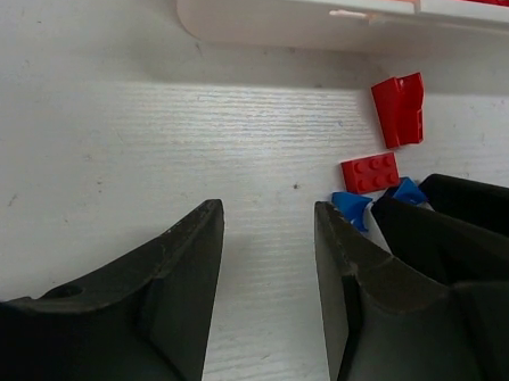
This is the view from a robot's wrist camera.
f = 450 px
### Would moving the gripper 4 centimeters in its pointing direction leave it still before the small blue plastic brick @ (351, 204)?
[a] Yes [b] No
b

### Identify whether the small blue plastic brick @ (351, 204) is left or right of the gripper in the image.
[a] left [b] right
b

